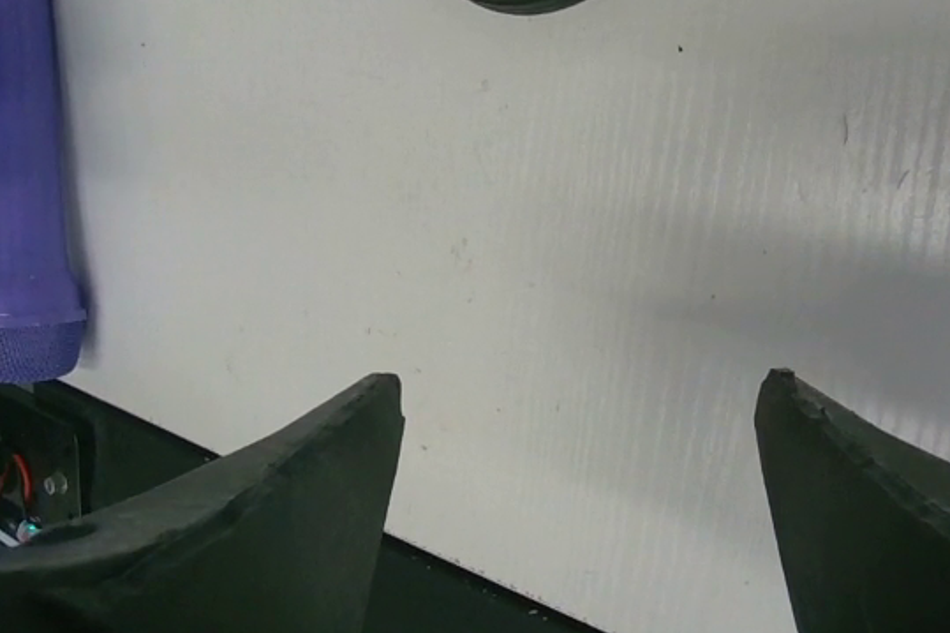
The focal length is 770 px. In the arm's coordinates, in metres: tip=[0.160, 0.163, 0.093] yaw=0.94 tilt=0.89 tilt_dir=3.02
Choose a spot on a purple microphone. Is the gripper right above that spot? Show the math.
Purple microphone: pixel (14, 127)
Where the gripper would land: (729, 315)
Gap right in the image ~ -0.348 m
Gap up in the image ~ 0.063 m
Image right, in the arm's axes = (cos(yaw), sin(yaw)) = (cos(0.94), sin(0.94)) = (0.590, 0.808)
Image up, in the arm's axes = (-sin(yaw), cos(yaw)) = (-0.808, 0.590)
Move = gap right * image right + gap up * image up = -0.348 * (0.590, 0.808) + 0.063 * (-0.808, 0.590) = (-0.256, -0.244) m
New position = tip + move = (0.160, 0.163) + (-0.256, -0.244) = (-0.096, -0.081) m
Distance to move = sqrt((-0.256)**2 + (-0.244)**2) = 0.354 m
Lined up (within 0.02 m)? 0.354 >= 0.02, so no
